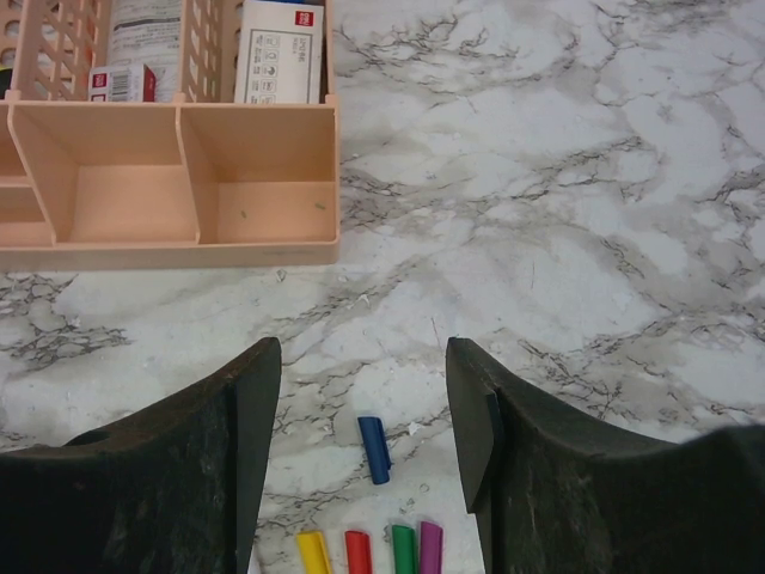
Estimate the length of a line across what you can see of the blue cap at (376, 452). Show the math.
Real size ≈ 4.0 cm
Edge pixels: (368, 416), (384, 482)
Size in pixels = sqrt((384 - 368)^2 + (482 - 416)^2) = 68 px
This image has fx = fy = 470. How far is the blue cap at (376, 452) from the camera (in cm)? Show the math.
Distance = focal length * real size / size in pixels = 470 * 4.0 / 68 = 27.6 cm
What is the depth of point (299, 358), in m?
0.306
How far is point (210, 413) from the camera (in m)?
0.088
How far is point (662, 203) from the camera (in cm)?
36.4
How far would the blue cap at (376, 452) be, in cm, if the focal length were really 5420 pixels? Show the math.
Distance = focal length * real size / size in pixels = 5420 * 4.0 / 68 = 318.8 cm
